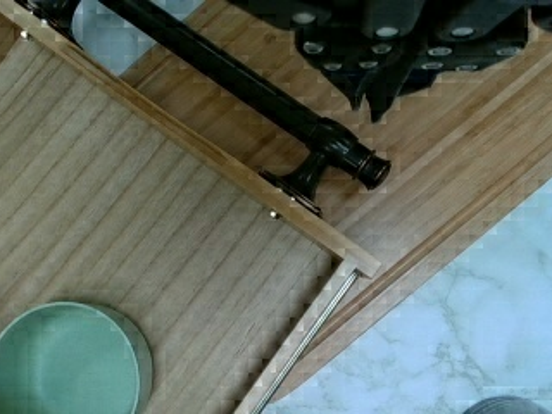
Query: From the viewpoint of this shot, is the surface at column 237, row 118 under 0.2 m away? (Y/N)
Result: N
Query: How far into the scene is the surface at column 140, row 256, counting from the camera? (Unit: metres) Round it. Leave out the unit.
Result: 0.42
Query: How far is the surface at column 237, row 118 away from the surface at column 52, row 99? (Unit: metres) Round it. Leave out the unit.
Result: 0.16
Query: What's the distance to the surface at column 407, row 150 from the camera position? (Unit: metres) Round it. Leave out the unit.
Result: 0.43
